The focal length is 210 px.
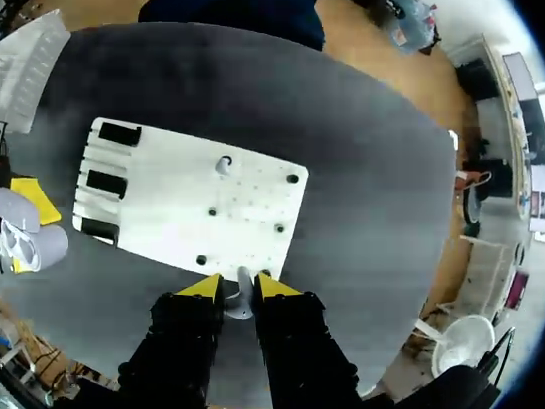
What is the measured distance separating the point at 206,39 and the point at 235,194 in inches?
9.11

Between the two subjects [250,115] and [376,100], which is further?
[376,100]

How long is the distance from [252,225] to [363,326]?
0.923ft

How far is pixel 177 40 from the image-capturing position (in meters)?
0.215

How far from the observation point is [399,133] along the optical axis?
29.9 centimetres

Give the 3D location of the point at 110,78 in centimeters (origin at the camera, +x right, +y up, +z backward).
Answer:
(-22.8, 18.5, -19.8)

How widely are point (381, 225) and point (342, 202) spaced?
0.279 feet

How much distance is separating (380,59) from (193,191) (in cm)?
165.6

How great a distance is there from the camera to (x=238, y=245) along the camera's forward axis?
0.248 m

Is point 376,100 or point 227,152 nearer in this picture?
point 227,152

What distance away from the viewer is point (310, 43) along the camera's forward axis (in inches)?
20.91

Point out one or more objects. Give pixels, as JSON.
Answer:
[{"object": "small pale earbud", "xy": [239, 299]}]

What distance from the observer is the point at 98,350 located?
215mm

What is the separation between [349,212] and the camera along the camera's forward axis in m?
0.284

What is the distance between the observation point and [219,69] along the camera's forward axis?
0.234 meters

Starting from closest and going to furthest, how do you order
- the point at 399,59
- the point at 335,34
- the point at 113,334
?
the point at 113,334 < the point at 335,34 < the point at 399,59

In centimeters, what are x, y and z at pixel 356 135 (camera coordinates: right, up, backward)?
(12.4, 9.8, -28.0)

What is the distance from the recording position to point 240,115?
24.4 cm
